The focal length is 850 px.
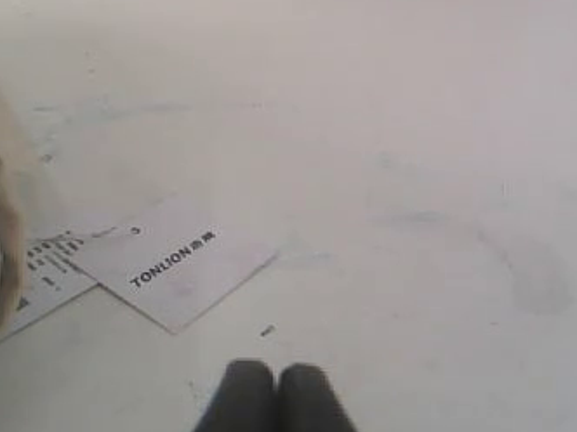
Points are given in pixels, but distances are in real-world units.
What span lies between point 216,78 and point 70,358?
24.3 centimetres

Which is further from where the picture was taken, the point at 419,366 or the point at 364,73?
the point at 364,73

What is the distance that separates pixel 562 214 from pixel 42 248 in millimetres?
247

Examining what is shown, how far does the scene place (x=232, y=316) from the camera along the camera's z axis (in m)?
0.356

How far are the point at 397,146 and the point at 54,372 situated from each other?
226mm

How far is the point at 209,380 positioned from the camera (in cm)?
32.8

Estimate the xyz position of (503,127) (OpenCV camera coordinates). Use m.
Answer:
(0.121, -0.050, 0.485)

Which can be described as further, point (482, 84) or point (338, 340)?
point (482, 84)

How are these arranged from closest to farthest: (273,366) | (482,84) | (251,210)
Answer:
(273,366) → (251,210) → (482,84)

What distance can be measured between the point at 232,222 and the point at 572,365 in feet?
0.539

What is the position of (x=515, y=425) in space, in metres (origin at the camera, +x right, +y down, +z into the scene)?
(0.082, 0.076, 0.312)

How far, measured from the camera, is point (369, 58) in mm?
557

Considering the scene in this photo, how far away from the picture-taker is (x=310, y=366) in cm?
32.3

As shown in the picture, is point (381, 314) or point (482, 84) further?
point (482, 84)

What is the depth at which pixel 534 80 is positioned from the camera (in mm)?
533

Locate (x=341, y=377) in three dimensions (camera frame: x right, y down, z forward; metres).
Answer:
(0.020, 0.062, 0.330)

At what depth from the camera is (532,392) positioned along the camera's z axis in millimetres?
326

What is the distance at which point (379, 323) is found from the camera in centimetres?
35.5

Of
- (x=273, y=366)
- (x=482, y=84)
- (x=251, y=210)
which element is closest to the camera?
(x=273, y=366)

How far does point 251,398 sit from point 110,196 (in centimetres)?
33.4

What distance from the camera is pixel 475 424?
31.3 cm

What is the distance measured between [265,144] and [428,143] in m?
0.090

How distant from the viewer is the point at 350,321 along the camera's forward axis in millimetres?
354
